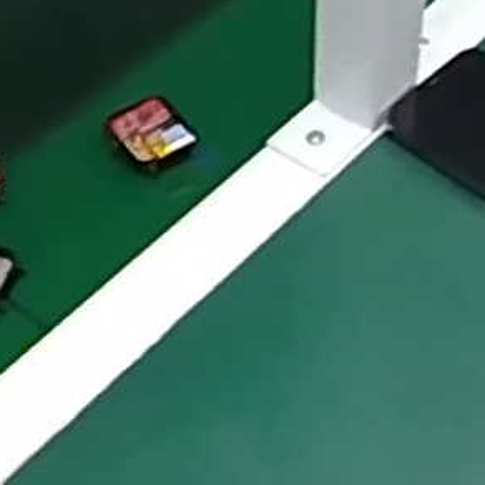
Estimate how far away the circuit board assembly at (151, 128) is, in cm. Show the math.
Opposite edges: (131, 104), (173, 162)
Actual span ≈ 3.8 cm
Span in pixels = √((173 − 131)² + (162 − 104)²) = 72 px
Focal length ≈ 1230 px
Depth = focal length × actual span ÷ span in pixels = 1230 × 3.8 ÷ 72 = 64.9 cm
